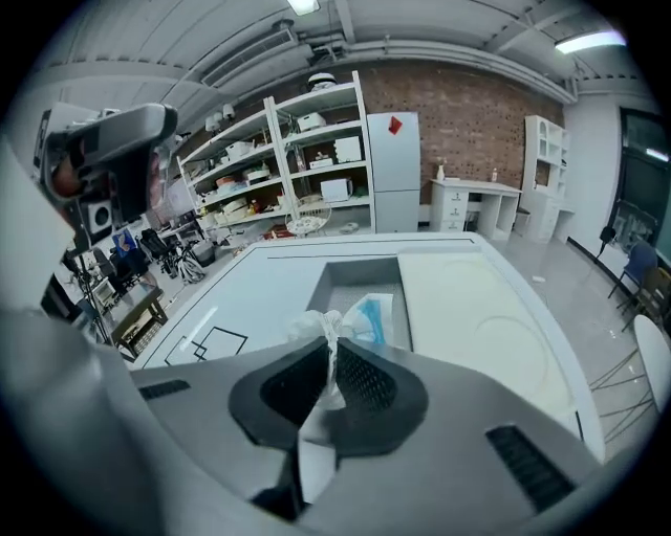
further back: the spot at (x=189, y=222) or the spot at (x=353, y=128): The spot at (x=189, y=222)
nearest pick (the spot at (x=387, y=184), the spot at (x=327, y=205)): The spot at (x=387, y=184)
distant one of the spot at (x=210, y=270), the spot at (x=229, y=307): The spot at (x=210, y=270)
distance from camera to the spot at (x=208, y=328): 0.25 m
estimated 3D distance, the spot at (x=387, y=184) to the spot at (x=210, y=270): 3.03 m
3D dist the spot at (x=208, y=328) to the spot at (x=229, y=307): 0.06 m
